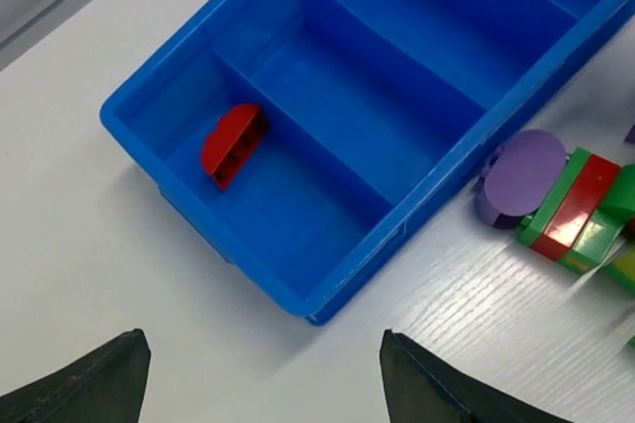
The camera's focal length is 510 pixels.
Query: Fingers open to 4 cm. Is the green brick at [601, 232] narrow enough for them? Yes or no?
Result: Yes.
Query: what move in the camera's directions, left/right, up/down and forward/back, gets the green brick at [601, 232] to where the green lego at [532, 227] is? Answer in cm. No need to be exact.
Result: 4 cm left / 0 cm up / 1 cm forward.
